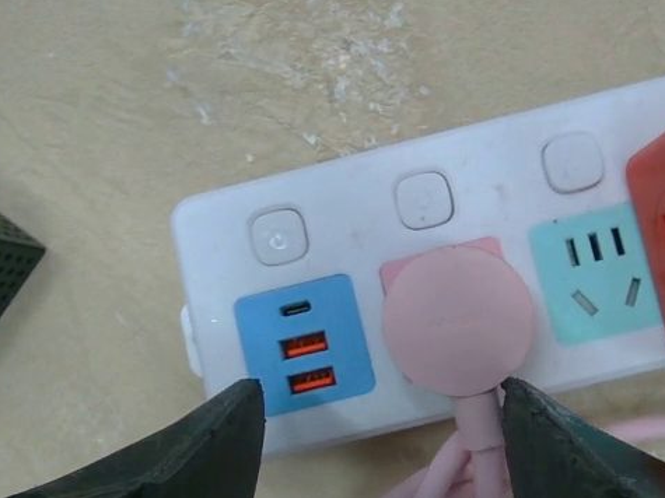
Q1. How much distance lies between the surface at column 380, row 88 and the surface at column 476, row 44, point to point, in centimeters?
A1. 3.5

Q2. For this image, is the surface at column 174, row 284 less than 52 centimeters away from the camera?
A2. yep

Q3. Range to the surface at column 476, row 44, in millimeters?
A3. 204

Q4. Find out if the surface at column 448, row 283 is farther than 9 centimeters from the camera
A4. yep

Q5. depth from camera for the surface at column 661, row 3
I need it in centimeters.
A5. 19.5

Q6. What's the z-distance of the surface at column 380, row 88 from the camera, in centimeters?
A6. 20.7

